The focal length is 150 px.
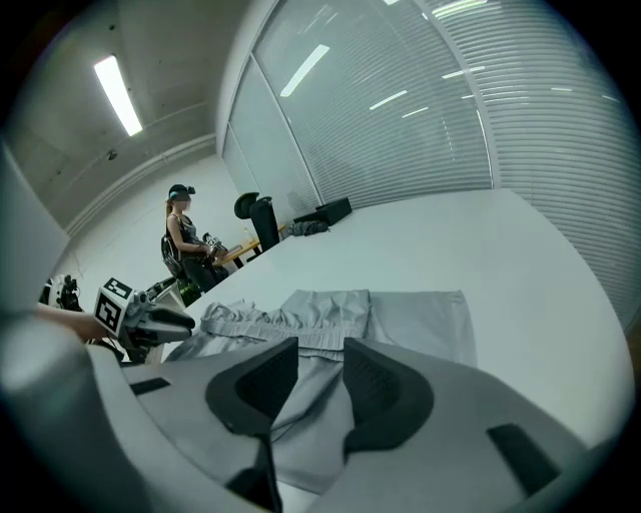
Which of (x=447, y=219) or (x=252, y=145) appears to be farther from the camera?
(x=252, y=145)

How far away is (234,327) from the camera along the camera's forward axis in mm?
232

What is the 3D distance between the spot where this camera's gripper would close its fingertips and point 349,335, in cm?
6.2

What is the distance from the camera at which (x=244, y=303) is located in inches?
12.91

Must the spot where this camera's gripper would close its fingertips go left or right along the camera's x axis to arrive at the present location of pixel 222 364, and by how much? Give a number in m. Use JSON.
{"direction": "left", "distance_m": 0.041}

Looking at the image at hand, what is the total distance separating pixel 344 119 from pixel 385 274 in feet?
2.796

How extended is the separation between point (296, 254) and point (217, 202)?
2680 mm

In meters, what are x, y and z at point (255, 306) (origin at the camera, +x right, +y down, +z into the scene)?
(-0.140, 0.099, 0.302)

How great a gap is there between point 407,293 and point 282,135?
135.7 cm

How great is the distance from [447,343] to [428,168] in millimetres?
704

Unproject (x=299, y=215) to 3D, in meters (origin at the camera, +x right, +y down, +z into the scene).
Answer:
(-0.215, -0.434, 1.466)

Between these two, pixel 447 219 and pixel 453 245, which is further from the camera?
pixel 447 219

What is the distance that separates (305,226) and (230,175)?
102.43 inches

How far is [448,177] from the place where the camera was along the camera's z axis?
1.546 ft

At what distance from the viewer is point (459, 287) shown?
14.9 centimetres

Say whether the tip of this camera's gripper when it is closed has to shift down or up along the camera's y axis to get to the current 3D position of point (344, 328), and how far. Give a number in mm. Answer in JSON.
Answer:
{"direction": "down", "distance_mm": 23}

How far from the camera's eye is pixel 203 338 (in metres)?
0.243

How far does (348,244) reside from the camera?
40.3 centimetres

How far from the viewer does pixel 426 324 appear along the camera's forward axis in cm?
13.3

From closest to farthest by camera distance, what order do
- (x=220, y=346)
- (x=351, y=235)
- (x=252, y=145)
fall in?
(x=220, y=346) → (x=351, y=235) → (x=252, y=145)

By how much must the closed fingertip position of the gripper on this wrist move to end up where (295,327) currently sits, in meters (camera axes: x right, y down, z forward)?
(-0.028, 0.039, 0.088)

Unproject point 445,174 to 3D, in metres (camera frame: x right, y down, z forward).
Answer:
(0.509, -0.349, 0.474)

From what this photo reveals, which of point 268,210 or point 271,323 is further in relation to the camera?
point 268,210

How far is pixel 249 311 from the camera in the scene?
0.276 meters

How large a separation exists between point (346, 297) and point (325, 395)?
0.398 feet

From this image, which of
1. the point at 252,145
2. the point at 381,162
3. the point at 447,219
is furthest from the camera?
the point at 252,145

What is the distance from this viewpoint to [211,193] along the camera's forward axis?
86.63 inches
